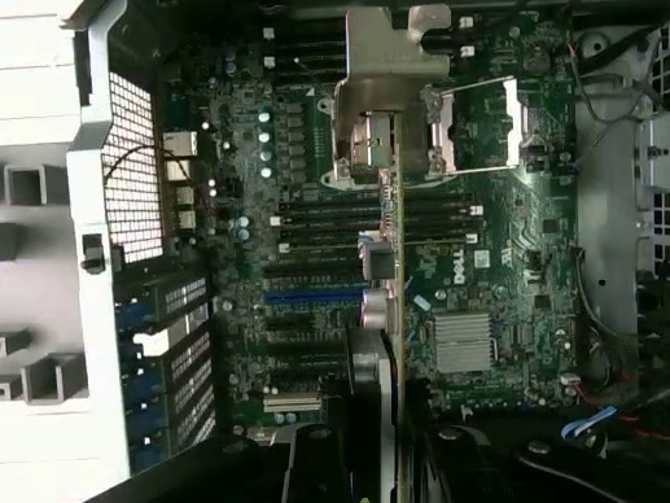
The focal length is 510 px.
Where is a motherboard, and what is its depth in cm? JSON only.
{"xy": [486, 231], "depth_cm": 39.1}
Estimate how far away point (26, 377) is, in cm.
37.6
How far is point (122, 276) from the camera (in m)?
0.290
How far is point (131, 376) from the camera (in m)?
0.284
